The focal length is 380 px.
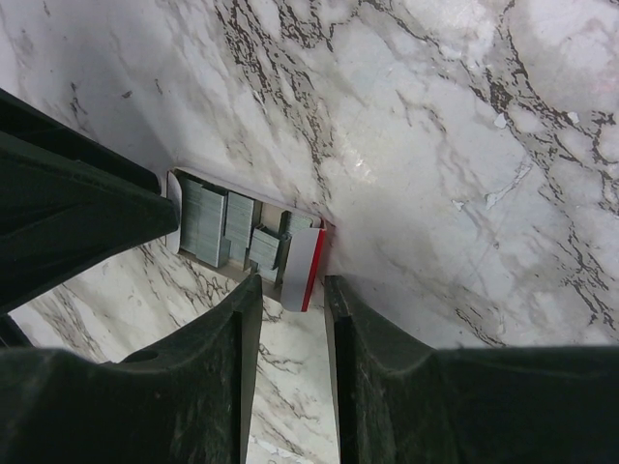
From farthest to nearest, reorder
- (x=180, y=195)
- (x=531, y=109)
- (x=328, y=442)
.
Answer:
(x=328, y=442)
(x=180, y=195)
(x=531, y=109)

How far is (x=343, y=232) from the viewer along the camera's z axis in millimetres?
143

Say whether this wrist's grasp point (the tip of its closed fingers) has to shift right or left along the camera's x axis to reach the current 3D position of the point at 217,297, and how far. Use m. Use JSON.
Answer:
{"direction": "left", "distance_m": 0.039}

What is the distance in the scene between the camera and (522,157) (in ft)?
0.359

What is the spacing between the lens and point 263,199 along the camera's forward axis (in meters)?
0.151

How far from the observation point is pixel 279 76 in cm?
13.4

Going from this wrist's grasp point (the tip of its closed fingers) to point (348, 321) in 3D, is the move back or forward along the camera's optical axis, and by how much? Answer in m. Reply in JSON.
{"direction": "back", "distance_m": 0.054}

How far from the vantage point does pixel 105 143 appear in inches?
7.23

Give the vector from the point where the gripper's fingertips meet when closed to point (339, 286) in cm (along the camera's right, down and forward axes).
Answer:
(1.6, -0.1, -2.3)

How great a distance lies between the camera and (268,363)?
0.187 metres

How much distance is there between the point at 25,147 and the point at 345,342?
0.364ft

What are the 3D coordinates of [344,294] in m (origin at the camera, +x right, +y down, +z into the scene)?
(0.010, 0.019, 0.118)

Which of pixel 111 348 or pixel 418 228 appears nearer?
pixel 418 228

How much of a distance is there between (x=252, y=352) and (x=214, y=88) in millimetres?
99

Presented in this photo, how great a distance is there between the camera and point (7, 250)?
12.3 cm

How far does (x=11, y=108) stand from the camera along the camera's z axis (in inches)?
5.18

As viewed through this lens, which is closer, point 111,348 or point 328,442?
point 328,442

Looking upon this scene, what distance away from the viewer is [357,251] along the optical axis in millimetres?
144

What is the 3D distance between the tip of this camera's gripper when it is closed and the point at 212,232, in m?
0.042

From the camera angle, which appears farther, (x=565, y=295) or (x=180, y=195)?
(x=180, y=195)

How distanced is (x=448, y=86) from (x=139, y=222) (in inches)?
4.74

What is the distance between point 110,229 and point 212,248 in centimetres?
4.1

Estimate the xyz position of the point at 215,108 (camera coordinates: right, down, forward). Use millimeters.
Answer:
(-38, -49, 150)

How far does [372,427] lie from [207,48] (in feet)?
0.453

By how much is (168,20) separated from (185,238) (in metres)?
0.088

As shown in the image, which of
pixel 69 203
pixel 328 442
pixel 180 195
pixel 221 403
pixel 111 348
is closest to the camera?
pixel 221 403

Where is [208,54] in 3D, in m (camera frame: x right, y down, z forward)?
(-0.039, -0.068, 0.143)
